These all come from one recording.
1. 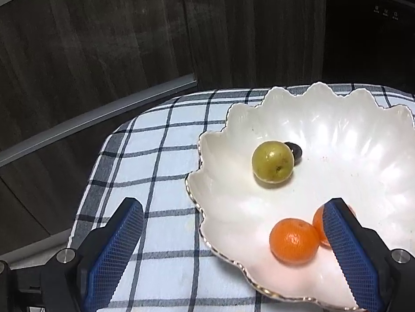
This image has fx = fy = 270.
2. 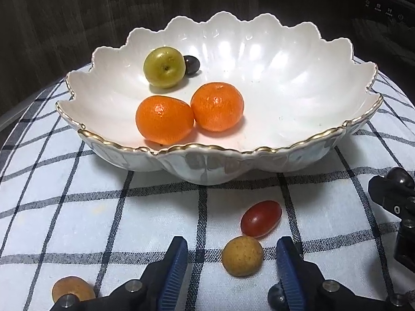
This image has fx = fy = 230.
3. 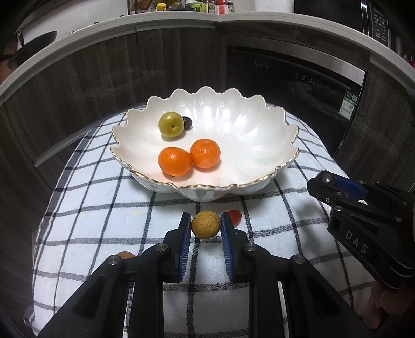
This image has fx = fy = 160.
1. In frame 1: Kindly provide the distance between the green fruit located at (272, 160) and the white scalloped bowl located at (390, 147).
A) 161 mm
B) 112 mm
A
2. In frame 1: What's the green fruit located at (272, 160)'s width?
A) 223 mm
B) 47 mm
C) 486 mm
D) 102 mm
B
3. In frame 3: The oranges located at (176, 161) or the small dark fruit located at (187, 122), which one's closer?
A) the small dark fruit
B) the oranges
B
